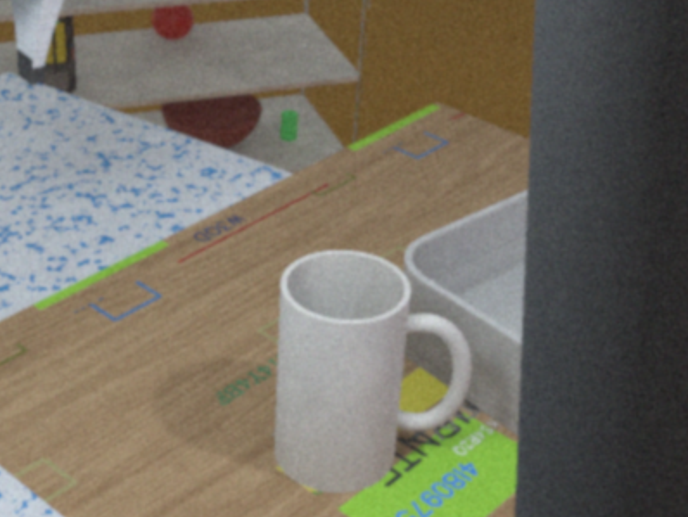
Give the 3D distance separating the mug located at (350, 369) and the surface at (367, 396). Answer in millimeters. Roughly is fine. ~22 mm
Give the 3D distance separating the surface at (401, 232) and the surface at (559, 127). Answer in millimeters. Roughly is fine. ~661 mm
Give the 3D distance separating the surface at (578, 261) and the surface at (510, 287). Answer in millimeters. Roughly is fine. ~598 mm
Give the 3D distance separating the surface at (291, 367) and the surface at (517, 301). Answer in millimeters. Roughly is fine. ~239 mm
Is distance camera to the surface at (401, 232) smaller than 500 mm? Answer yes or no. no
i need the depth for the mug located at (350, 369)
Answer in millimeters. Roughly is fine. ~669 mm
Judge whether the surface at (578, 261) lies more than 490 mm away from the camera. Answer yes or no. no
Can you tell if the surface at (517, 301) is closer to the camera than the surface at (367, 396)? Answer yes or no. no
